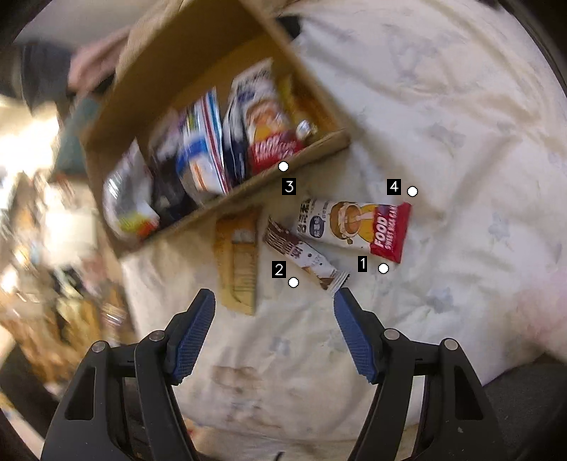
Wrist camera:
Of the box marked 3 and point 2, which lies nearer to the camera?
box marked 3
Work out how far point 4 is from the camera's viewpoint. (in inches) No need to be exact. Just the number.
5
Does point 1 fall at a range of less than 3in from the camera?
no
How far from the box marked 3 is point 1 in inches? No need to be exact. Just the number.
4
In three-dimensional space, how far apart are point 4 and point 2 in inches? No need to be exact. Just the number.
5
